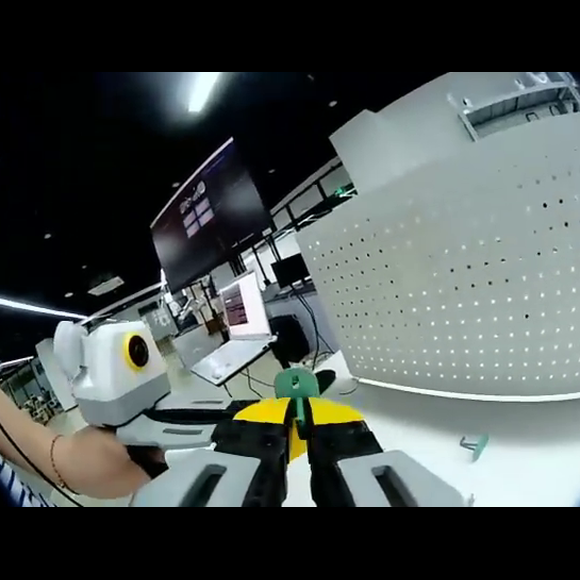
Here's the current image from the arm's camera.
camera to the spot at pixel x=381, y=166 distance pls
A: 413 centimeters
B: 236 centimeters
B
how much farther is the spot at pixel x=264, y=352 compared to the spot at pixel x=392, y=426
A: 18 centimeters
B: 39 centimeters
B
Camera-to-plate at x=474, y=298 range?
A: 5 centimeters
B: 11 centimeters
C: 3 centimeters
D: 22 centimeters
D
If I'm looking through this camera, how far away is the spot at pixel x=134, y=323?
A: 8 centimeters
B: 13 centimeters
B
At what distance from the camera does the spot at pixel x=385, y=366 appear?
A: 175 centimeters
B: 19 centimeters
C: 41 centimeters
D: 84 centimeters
C
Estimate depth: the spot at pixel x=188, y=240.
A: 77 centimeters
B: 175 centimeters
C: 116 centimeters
A
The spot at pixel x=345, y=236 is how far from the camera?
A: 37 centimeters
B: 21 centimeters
A
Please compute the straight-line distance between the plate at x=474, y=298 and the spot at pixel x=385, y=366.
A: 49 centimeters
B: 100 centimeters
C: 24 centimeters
C
